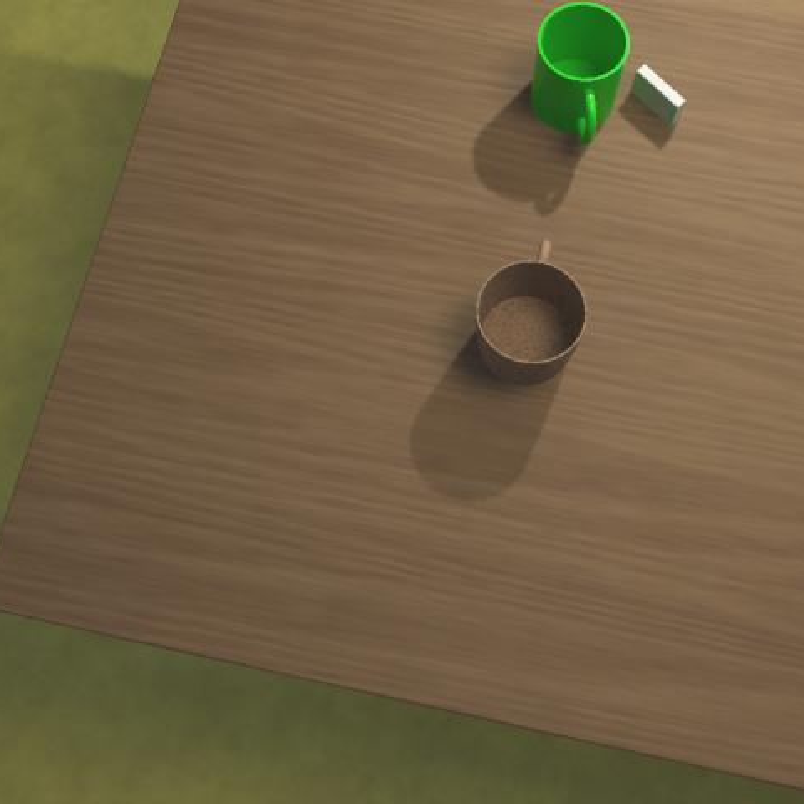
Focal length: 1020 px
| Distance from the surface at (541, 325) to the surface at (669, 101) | 10.1 inches |
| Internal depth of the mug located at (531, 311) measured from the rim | 2.8 inches |
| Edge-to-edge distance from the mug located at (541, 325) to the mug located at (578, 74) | 4.4 inches |
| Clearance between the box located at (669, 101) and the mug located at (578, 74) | 0.6 inches |
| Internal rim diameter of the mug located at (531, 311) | 3.6 inches |
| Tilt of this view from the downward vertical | 17° |
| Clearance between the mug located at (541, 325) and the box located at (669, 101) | 7.8 inches |
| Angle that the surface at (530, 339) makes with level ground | 0° |
